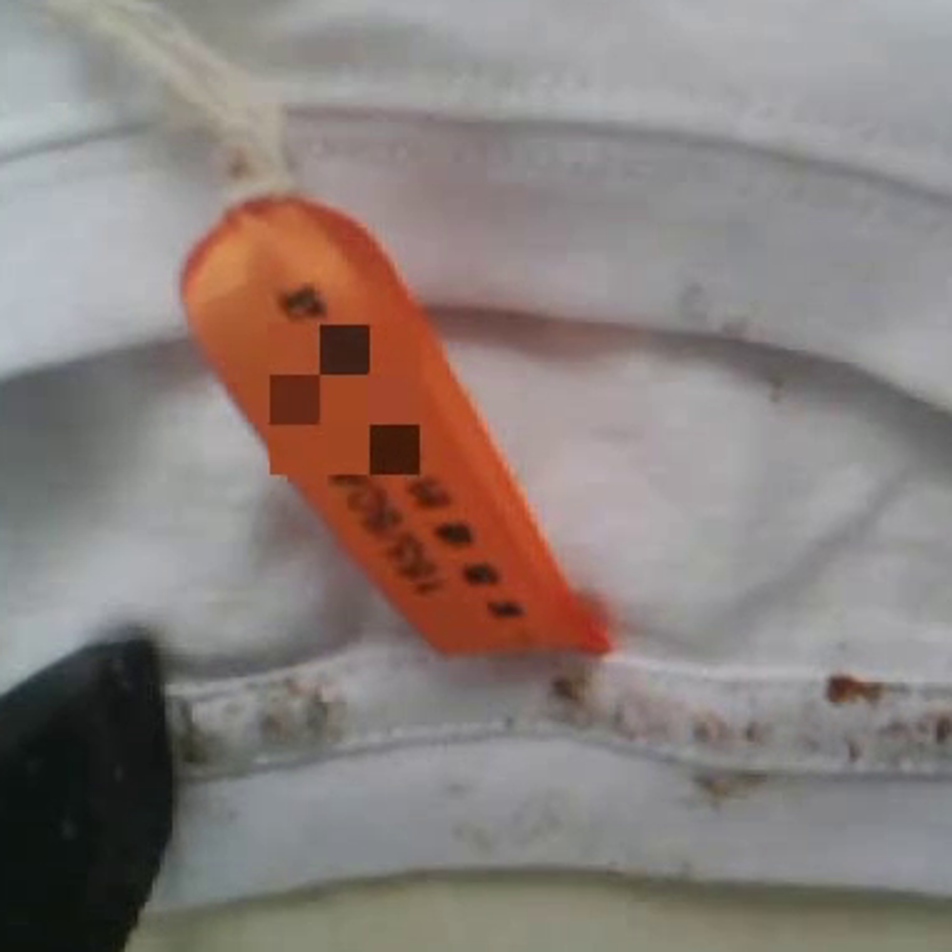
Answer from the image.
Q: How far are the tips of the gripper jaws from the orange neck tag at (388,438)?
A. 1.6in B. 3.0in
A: A
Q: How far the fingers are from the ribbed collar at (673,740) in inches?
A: 0.3in
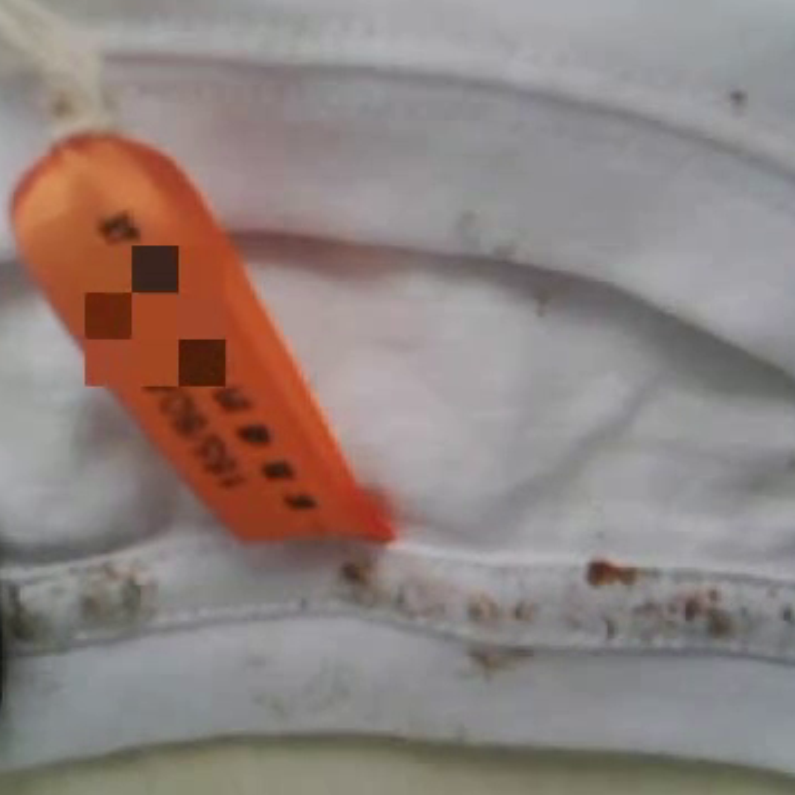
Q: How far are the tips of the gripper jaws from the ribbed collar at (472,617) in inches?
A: 0.3in
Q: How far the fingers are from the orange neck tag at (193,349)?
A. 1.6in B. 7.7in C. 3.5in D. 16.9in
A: A
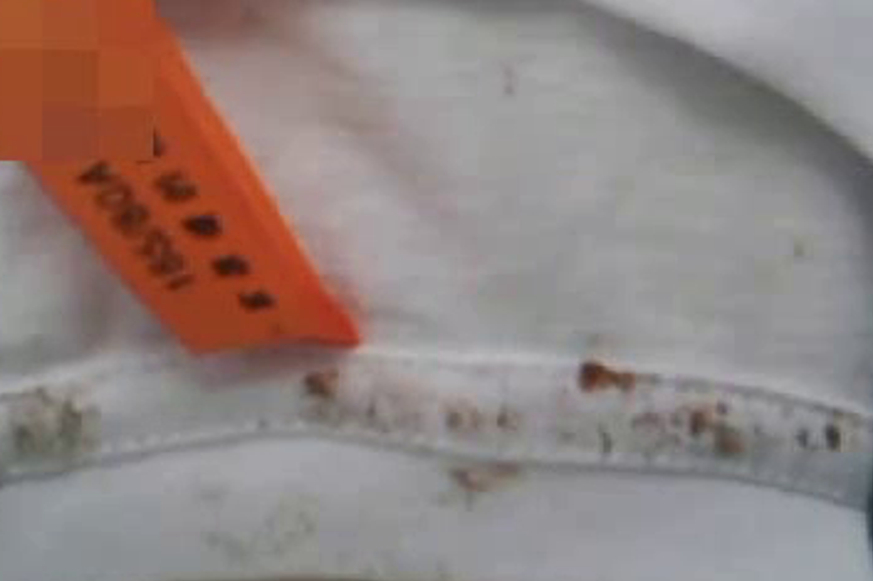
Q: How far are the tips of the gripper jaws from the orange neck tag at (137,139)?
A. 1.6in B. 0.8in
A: A
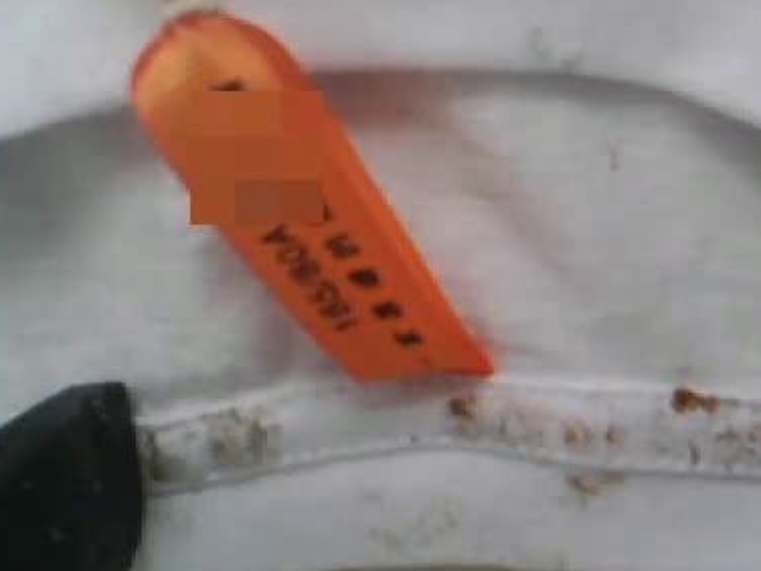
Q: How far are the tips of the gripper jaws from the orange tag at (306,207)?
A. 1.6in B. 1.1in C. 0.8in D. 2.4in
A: A
